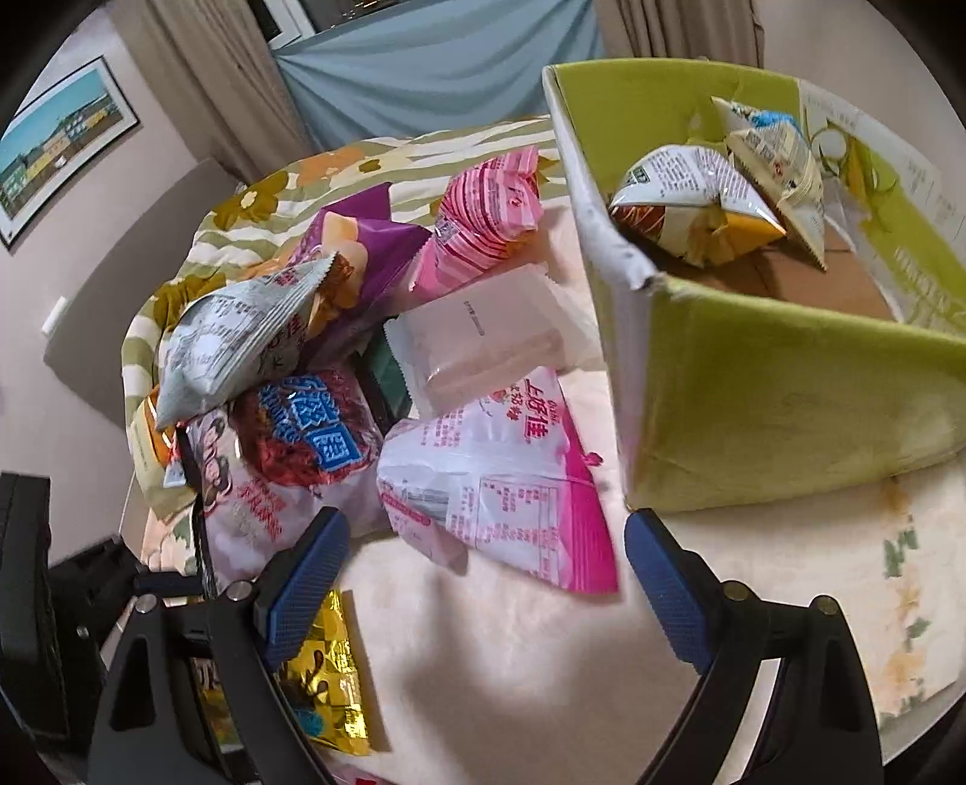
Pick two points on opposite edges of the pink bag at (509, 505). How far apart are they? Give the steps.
Real span ≈ 7.4 cm
Opposite edges: (410, 544), (591, 474)
Apparent span = √((591 - 410)² + (544 - 474)²) = 194 px
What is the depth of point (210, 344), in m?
0.130
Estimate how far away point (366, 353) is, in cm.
22.8
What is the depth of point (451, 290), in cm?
25.9
